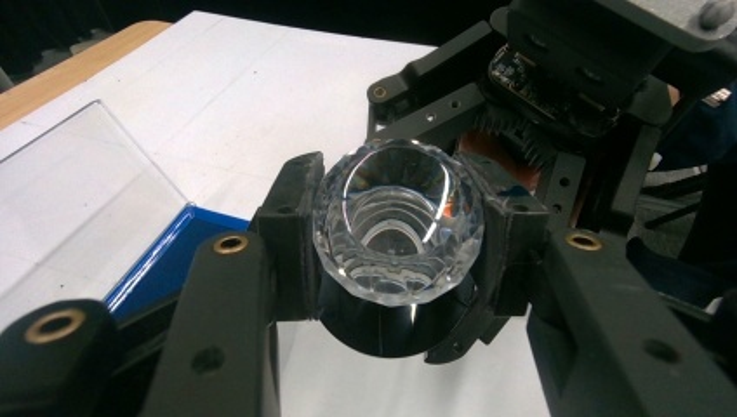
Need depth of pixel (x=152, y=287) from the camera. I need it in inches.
8.7 in
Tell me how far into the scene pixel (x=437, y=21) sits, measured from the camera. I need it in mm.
583 mm
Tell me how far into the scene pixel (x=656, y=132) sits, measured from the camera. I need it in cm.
13.6 cm
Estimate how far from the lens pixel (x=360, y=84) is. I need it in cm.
40.8 cm
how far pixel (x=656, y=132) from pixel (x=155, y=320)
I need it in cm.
16.6 cm
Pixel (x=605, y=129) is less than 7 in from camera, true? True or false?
true
